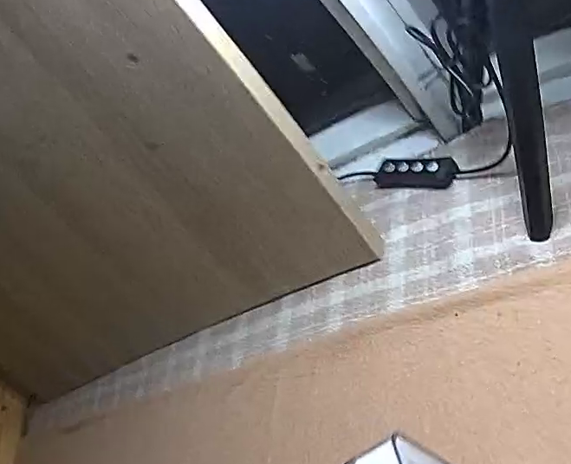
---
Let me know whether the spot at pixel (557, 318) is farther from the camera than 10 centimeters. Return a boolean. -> True
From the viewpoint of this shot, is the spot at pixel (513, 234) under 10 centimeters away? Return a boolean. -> False
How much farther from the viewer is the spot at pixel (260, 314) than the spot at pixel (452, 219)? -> Roughly 8.3 centimeters farther from the camera.
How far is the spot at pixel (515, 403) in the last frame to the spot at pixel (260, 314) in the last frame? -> Looks like 23.4 centimeters.
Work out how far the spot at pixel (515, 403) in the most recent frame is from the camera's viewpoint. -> It's roughly 22.6 centimeters from the lens.
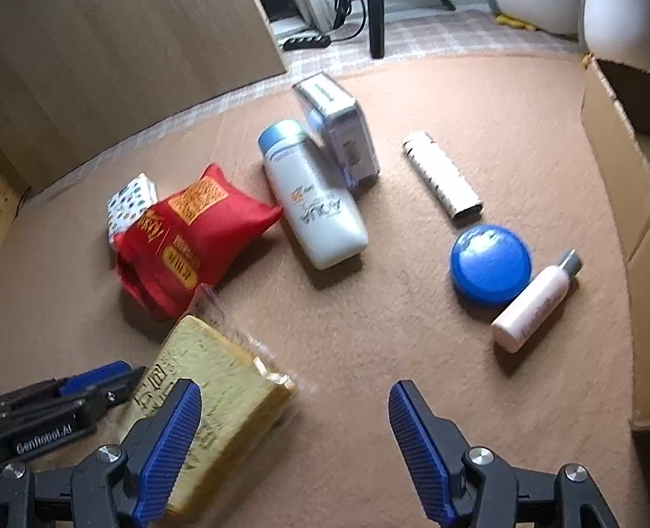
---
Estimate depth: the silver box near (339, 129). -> Close to 21.3 centimeters.
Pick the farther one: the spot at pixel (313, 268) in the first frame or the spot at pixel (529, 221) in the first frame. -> The spot at pixel (313, 268) in the first frame is the more distant one.
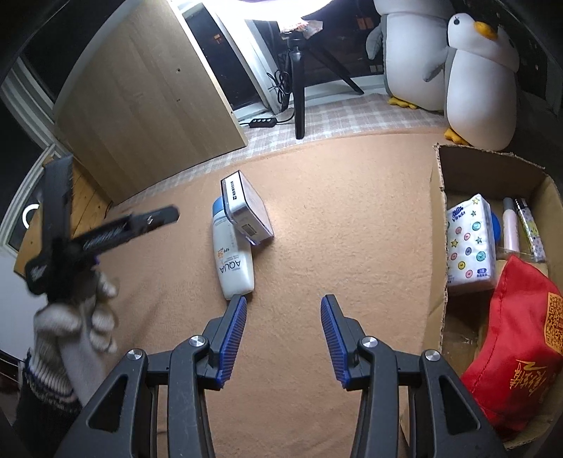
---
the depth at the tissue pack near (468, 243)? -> 12.4 centimeters or so.
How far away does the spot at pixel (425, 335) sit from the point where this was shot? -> The camera is 15.3 centimeters from the spot at pixel (425, 335).
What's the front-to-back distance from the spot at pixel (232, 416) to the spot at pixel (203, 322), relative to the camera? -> 7.0 centimeters.
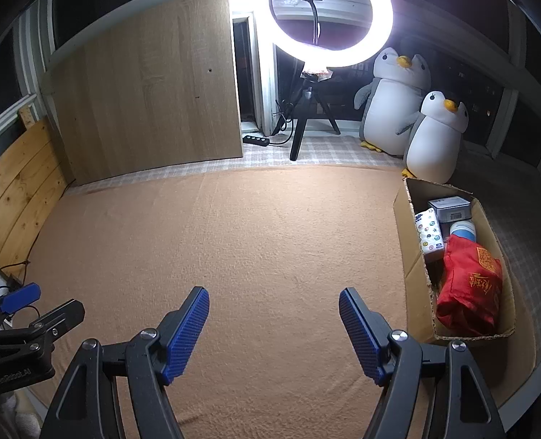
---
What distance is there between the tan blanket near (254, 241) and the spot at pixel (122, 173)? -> Close to 42.6 centimeters.
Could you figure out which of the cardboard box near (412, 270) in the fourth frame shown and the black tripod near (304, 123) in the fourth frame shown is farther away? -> The black tripod is farther.
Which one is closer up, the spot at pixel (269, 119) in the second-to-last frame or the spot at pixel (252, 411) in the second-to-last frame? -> It's the spot at pixel (252, 411) in the second-to-last frame.
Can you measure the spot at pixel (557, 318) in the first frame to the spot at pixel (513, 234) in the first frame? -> Looks like 7.0 centimeters.
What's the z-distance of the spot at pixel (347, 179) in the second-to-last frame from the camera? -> Roughly 26.5 centimeters from the viewpoint.
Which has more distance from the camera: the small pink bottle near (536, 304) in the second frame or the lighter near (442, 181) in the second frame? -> Farther: the lighter
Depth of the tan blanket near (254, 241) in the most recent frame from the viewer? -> Around 33.2 centimeters.
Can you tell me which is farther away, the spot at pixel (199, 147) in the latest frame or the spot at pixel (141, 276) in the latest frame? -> the spot at pixel (199, 147) in the latest frame
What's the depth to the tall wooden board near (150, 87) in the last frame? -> Roughly 37.0 centimeters from the viewpoint.
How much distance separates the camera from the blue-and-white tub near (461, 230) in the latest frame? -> 23.5 centimeters from the camera.
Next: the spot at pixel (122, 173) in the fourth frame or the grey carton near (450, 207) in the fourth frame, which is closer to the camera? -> Looks like the grey carton near (450, 207) in the fourth frame.
